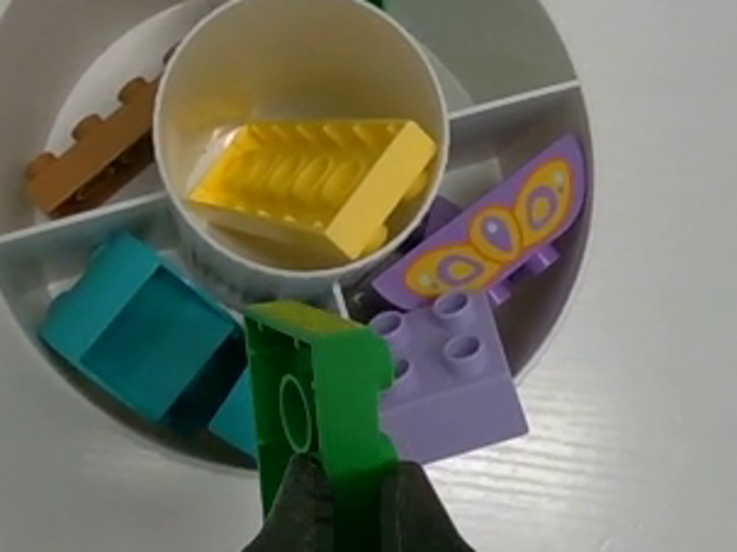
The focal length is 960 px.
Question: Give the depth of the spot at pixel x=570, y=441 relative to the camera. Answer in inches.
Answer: Close to 12.6 inches.

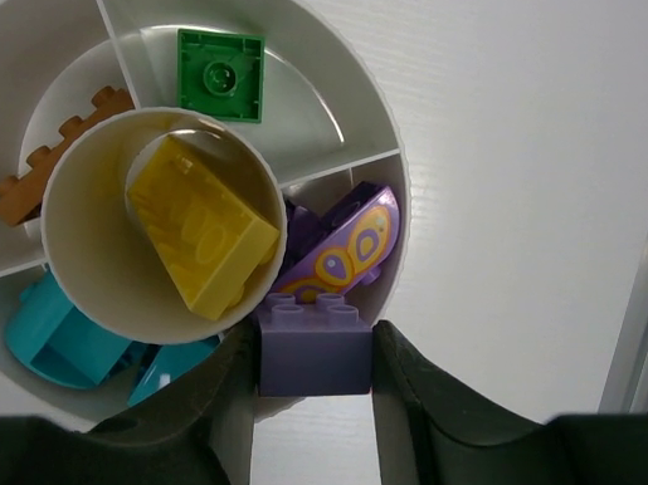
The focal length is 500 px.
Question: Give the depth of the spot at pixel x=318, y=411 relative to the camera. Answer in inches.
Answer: Close to 10.7 inches.

